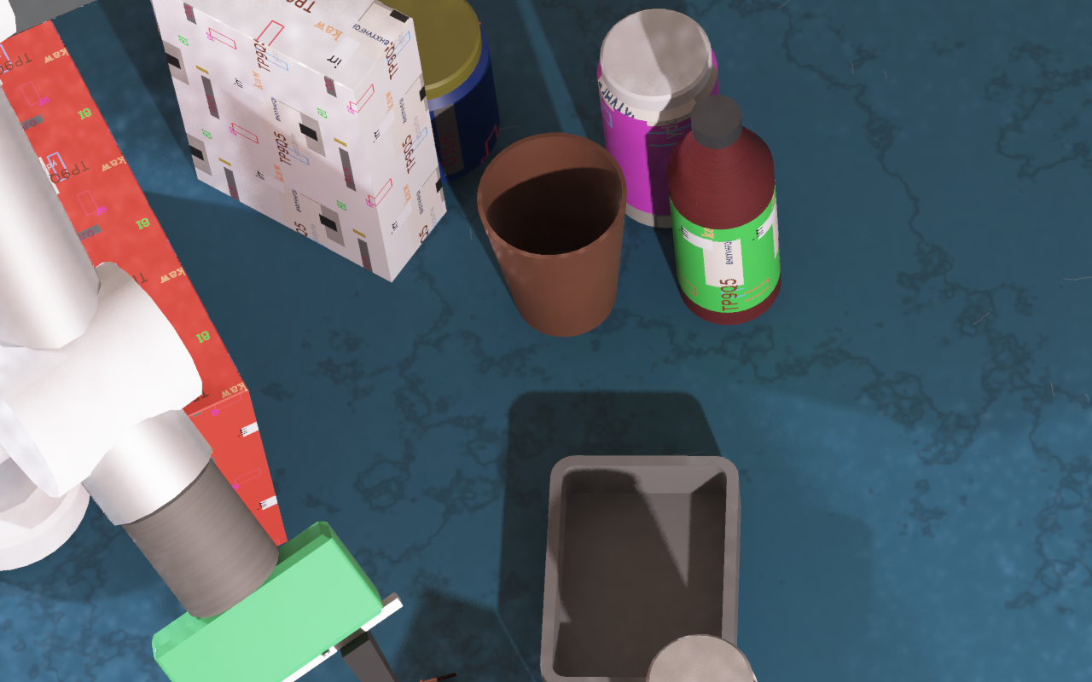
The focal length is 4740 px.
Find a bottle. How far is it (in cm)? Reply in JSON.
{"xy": [724, 216], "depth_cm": 283.5}
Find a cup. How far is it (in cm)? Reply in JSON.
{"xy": [556, 228], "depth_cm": 295.8}
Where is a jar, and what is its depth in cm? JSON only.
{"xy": [652, 101], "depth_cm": 285.9}
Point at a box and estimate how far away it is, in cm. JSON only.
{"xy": [310, 118], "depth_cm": 285.8}
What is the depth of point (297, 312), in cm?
297.2
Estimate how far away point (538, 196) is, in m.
2.931
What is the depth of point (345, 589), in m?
2.446
